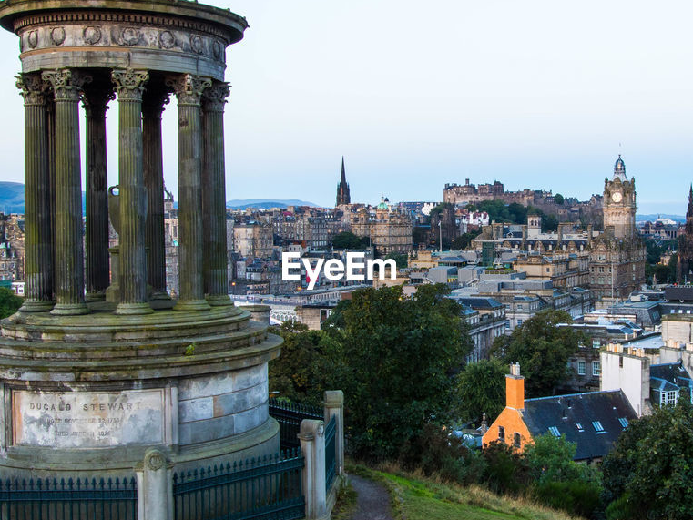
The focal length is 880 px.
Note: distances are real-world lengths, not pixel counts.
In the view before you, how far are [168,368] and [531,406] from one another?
1244 inches

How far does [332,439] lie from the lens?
16995mm

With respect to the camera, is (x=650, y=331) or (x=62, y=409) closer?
(x=62, y=409)

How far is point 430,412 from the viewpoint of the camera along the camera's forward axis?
24700 mm

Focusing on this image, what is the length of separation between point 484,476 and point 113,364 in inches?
466

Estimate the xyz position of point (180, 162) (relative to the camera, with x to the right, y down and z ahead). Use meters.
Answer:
(-3.02, -1.79, 16.63)

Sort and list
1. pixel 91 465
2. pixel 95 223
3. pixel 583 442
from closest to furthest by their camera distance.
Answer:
pixel 91 465 < pixel 95 223 < pixel 583 442

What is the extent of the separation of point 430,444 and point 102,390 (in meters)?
10.9

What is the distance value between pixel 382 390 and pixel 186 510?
11293 mm

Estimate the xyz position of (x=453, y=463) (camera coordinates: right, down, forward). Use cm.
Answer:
(275, 522, 2243)

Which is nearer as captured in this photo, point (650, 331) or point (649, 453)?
point (649, 453)

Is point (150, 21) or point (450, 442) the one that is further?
point (450, 442)

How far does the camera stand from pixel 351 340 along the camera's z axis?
1032 inches

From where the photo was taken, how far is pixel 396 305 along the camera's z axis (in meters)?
26.8

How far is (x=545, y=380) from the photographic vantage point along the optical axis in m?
65.4

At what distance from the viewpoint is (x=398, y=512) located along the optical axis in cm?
1606

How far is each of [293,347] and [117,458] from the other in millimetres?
22140

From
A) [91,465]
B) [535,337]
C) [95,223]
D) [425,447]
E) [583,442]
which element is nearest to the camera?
[91,465]

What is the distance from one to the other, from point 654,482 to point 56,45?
50.8 feet

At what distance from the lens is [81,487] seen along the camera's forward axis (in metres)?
14.4

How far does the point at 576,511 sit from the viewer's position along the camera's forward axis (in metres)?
21.3

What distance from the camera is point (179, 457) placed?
15.0 meters

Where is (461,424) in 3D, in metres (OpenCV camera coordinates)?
(7.50, 10.78, 57.25)
